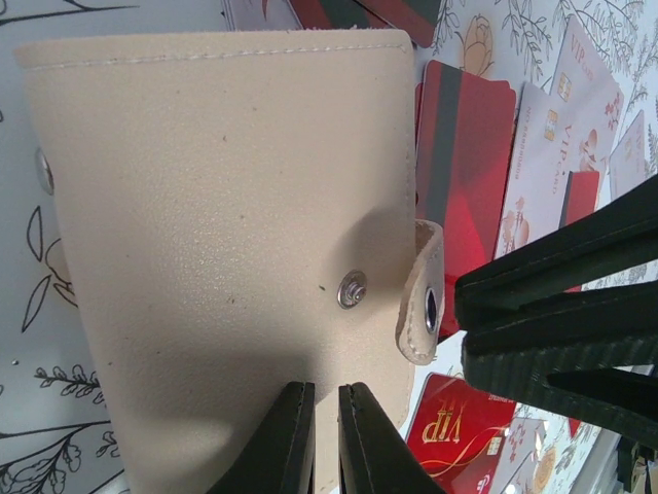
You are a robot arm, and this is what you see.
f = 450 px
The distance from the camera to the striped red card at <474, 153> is 5.8 inches.
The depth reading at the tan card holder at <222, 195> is 2.8 inches.
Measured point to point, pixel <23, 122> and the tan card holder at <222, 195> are 1.2 inches apart.
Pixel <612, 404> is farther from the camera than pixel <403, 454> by 1.1 inches.
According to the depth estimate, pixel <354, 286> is 3.8 inches from the camera.
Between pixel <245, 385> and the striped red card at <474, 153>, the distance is 4.2 inches.
